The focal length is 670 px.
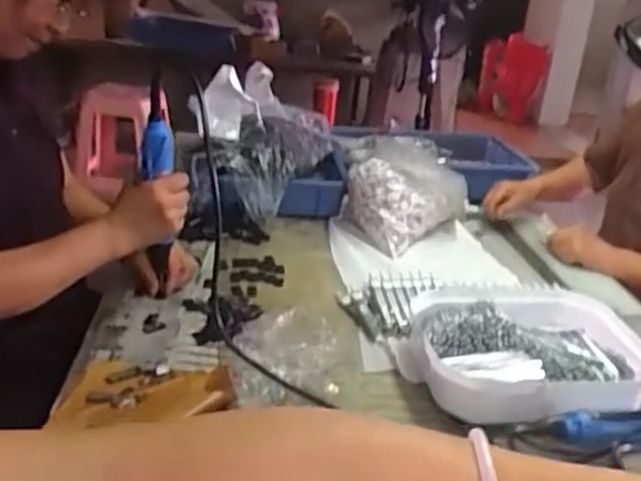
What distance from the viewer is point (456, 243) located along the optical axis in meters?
1.27

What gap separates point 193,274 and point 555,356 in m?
0.54

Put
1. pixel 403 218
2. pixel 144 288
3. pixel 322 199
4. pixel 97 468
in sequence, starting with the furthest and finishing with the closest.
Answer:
pixel 322 199 → pixel 403 218 → pixel 144 288 → pixel 97 468

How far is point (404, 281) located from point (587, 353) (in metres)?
0.28

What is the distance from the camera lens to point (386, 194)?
119.3 centimetres

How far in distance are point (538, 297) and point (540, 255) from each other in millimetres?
338

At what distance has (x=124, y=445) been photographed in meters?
0.25

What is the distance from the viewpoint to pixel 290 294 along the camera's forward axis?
103.1 centimetres

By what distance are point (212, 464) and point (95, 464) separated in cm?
4.3

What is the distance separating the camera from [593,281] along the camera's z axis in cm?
116.0

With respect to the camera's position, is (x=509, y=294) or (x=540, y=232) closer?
(x=509, y=294)

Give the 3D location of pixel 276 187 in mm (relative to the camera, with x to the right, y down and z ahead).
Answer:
(-82, -98, 1261)

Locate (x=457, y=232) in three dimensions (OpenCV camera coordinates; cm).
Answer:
(27.1, -1.6, 130.8)

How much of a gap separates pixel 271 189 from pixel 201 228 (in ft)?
0.51

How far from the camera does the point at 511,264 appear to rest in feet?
3.94

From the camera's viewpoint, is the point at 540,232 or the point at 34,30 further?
the point at 540,232

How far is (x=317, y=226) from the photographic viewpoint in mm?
1309

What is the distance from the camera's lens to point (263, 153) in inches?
49.93

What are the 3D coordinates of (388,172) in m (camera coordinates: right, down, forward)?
(0.123, -0.121, 1.198)

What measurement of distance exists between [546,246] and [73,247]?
82.7cm

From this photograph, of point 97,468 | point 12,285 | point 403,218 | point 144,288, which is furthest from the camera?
point 403,218

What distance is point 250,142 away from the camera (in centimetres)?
127.1

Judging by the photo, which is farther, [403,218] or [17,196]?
[403,218]
